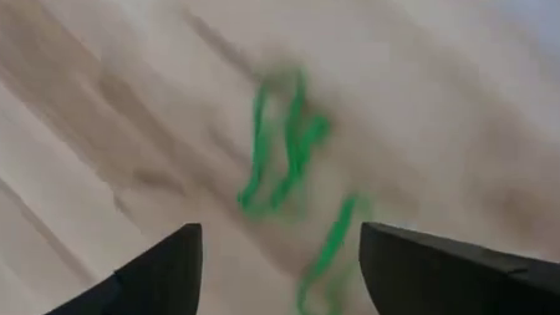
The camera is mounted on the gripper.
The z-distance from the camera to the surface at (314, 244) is 8.3 inches.
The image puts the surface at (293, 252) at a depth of 8.4 inches.
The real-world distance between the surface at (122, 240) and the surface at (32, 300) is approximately 3.2 inches.
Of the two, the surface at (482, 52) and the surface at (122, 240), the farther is the surface at (122, 240).
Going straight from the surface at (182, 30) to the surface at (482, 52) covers 5.7 inches.
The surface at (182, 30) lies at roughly 8.3 inches from the camera.
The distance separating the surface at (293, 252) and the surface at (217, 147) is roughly 2.7 inches.
